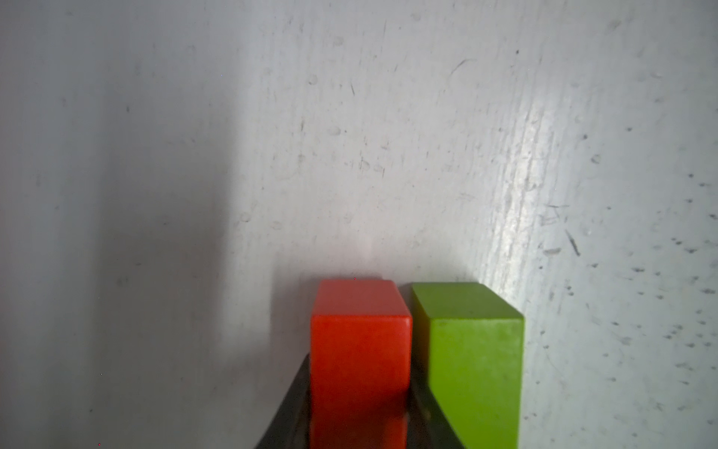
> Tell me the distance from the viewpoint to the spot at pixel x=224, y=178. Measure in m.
around 0.104 m
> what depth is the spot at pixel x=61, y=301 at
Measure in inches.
around 4.4 in
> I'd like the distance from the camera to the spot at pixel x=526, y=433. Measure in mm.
around 110 mm
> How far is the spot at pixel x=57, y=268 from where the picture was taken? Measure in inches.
around 4.4 in
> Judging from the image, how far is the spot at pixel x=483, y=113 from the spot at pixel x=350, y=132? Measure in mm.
around 52 mm
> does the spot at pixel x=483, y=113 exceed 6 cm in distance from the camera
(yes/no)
yes
